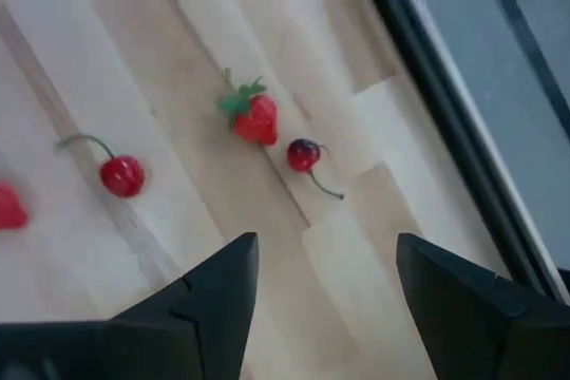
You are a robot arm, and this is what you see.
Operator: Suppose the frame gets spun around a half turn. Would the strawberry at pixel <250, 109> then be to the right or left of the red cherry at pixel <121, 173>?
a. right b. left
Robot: b
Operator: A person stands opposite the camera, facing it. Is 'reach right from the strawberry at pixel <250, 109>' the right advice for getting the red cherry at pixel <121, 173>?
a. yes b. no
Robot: a
